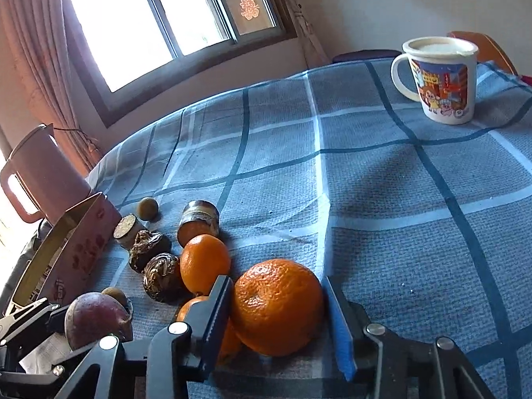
<question>Does reaching the purple round fruit at (94, 316) with the camera take a longer move than reaching the printed mug?</question>
<answer>No.</answer>
<question>In a y-up frame laid over the photo, is the y component of the offset vector from the printed mug toward the orange at (277, 311) negative or positive?</question>
<answer>Negative.</answer>
<question>Cutting a strip off one side of this photo to lose the purple round fruit at (94, 316) but keep the printed mug, which side should I cut, left or right?</question>
<answer>Left.</answer>
<question>Want the printed mug farther from the image centre? Push it from which side, right or left?</question>
<answer>Left.</answer>
<question>If you listed the objects in the order a Hebrew reader scans a line, which comes first, the orange at (277, 311) or the purple round fruit at (94, 316)?</question>
<answer>The orange.</answer>
